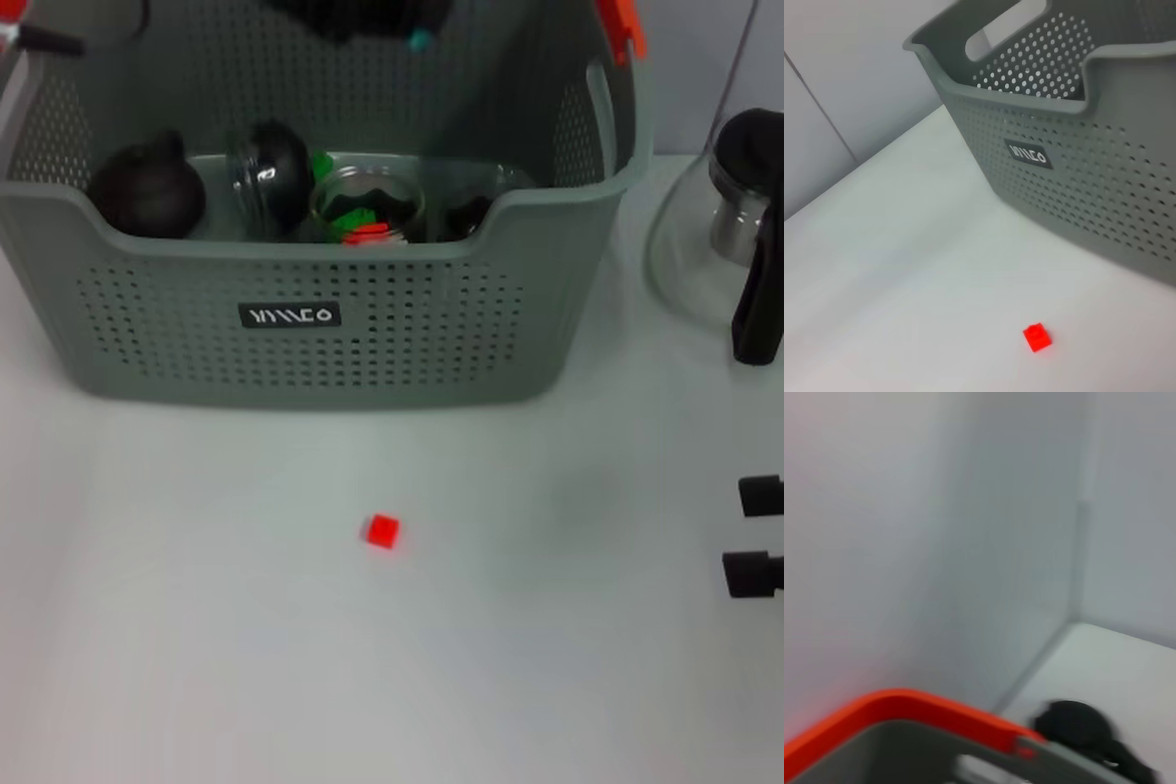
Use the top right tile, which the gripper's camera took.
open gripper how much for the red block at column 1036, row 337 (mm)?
17 mm
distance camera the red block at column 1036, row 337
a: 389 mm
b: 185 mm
a
